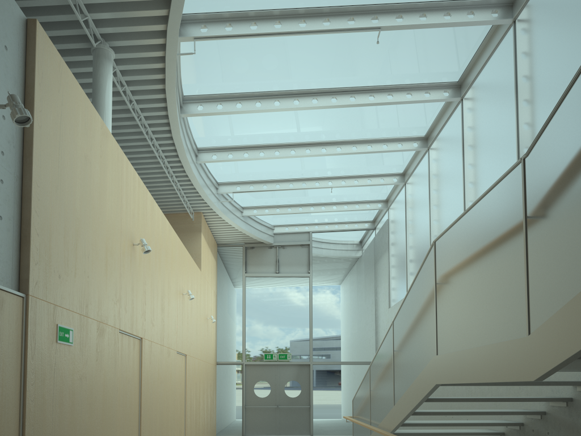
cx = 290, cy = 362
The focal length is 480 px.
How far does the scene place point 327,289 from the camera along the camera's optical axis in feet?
47.2

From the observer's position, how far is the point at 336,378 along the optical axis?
14.2 meters

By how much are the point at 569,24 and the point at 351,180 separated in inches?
253

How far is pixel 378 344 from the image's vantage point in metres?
14.0

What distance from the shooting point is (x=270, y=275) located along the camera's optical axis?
47.0 feet

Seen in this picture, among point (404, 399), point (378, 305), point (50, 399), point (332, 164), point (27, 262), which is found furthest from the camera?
point (378, 305)

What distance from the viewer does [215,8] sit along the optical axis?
5711mm

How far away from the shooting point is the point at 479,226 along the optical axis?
3.28m

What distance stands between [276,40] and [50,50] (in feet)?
11.7

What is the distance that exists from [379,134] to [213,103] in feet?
10.8

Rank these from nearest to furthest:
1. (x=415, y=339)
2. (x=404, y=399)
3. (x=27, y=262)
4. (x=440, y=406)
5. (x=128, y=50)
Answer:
1. (x=27, y=262)
2. (x=415, y=339)
3. (x=404, y=399)
4. (x=128, y=50)
5. (x=440, y=406)

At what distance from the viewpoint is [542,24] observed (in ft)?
17.6

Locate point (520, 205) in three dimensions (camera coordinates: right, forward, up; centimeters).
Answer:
(130, 273, 89)

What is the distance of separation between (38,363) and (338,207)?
10.5m

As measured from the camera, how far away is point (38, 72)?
360cm

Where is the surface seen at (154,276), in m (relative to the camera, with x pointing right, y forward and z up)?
(-1.97, 7.00, 1.24)

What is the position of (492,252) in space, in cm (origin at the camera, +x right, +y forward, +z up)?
(129, 307, 70)

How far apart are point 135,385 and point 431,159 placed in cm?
699

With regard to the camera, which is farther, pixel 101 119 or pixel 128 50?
pixel 128 50

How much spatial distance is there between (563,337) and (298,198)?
35.4ft

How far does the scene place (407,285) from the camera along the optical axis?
10922mm

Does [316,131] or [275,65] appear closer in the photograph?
[275,65]

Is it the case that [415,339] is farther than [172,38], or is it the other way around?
[172,38]
